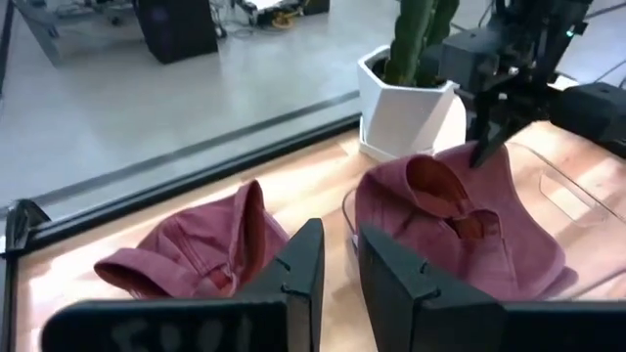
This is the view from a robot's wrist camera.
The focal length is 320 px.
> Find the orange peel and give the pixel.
No orange peel visible
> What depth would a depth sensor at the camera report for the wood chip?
Wood chip not visible
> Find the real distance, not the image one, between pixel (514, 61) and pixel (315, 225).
23.0 cm
